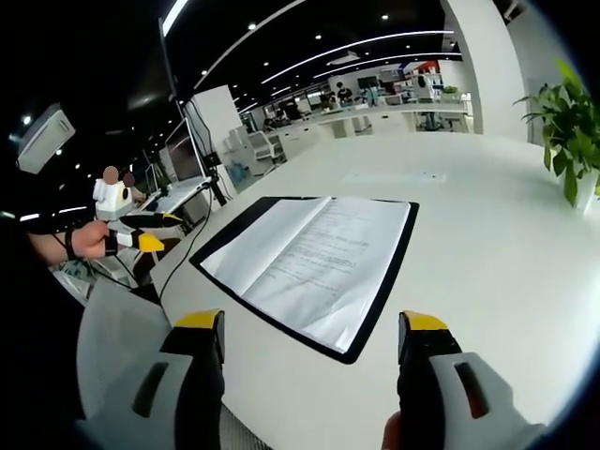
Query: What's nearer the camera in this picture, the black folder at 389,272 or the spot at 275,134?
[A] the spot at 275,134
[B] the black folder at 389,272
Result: B
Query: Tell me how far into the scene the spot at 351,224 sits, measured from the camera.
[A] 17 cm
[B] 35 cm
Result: B
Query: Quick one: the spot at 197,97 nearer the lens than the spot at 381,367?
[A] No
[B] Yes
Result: A
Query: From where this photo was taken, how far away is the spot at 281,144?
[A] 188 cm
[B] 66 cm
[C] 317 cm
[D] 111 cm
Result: C
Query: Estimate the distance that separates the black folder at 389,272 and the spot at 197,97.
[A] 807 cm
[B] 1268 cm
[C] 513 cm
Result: C
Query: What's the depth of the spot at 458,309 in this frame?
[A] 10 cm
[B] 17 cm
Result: B
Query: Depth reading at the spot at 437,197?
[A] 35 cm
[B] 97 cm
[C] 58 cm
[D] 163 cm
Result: A
